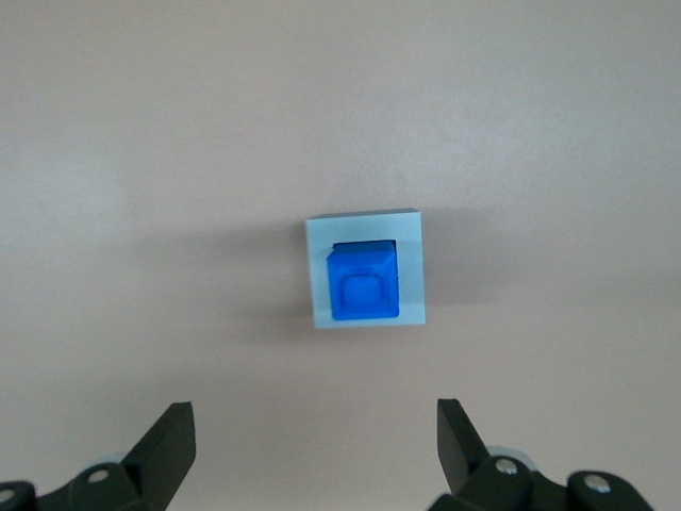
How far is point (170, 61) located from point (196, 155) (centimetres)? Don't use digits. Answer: Nine centimetres.
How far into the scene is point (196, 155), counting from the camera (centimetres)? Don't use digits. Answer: Forty-one centimetres.
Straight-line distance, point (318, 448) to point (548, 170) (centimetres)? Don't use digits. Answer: Thirty-seven centimetres.
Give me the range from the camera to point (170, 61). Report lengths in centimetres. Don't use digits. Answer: Forty centimetres.
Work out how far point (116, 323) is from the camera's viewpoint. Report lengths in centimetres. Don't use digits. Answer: Forty-four centimetres.
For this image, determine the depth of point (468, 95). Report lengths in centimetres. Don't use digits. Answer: Thirty-eight centimetres.
